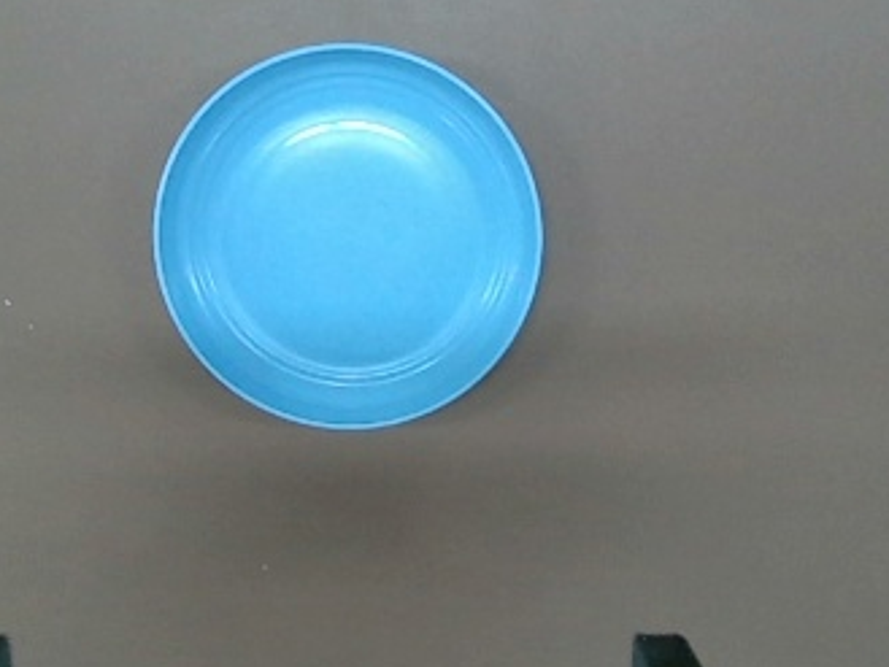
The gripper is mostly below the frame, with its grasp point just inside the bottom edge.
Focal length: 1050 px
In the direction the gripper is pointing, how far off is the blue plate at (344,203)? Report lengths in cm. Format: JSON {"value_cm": 38.9}
